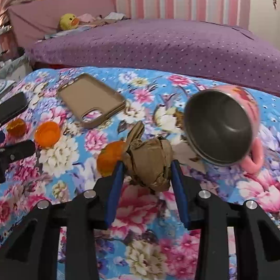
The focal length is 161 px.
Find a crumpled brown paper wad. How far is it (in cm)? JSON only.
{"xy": [148, 160], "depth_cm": 10.8}
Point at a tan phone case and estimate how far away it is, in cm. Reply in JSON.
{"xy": [91, 100], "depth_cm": 24.7}
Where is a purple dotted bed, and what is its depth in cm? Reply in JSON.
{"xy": [172, 50], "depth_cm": 74.2}
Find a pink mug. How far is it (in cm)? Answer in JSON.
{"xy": [222, 128], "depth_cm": 16.5}
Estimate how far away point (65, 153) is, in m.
0.175
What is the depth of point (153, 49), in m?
0.769
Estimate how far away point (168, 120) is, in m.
0.207
